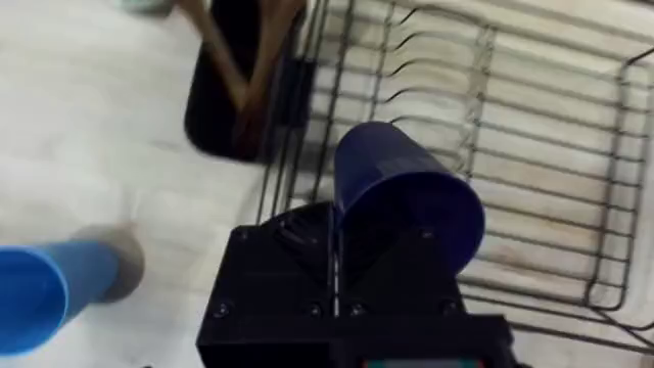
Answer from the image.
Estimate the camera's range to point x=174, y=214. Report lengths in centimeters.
Around 36.3 cm.
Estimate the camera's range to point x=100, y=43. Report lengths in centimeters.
Around 36.2 cm.
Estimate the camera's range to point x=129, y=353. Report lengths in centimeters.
Around 35.5 cm.
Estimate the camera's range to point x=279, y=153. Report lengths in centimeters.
Around 37.3 cm.
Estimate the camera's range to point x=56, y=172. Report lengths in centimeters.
Around 35.2 cm.
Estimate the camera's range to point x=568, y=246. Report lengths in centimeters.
Around 40.3 cm.
